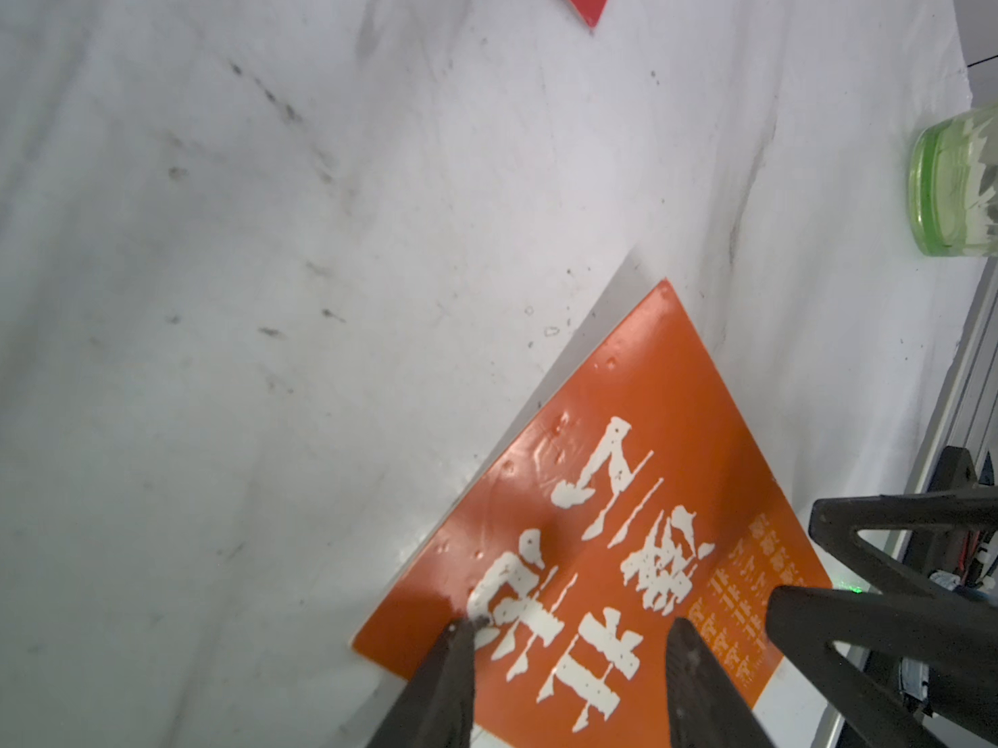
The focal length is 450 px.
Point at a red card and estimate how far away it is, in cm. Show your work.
Location: (627, 521)
Endpoints: (490, 731), (752, 438)
Apparent span = √((752 − 490)² + (731 − 438)²) = 393 px
Actual span ≈ 10.5 cm
Distance from the camera = focal length × actual span / apparent span = 450 × 10.5 / 393 = 12.0 cm
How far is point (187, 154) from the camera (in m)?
0.063
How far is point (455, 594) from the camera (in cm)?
9.3
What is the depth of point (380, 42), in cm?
7.6
